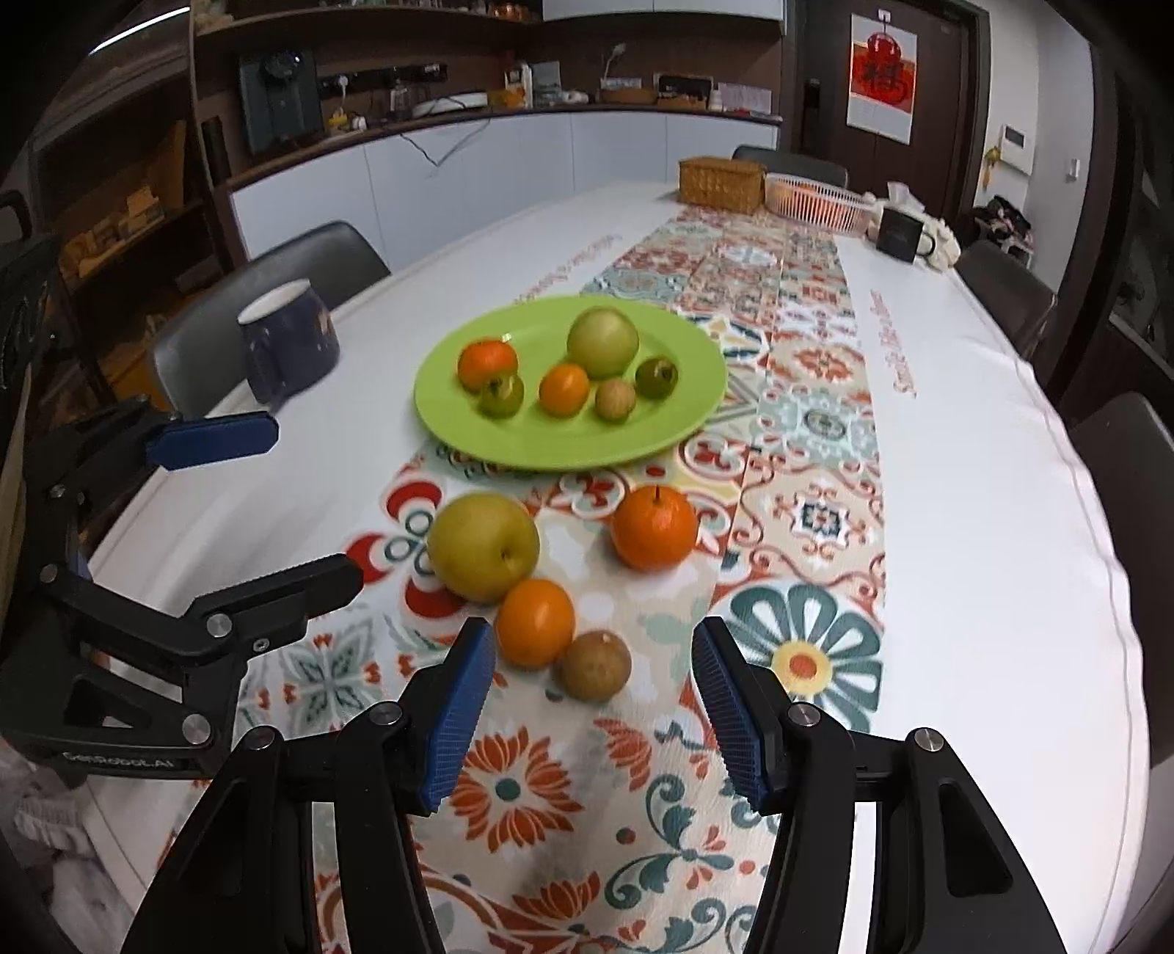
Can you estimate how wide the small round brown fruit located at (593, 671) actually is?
About 2.6 cm.

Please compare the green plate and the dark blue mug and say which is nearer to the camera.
The green plate.

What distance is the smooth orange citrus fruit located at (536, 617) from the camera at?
About 17.3 cm.

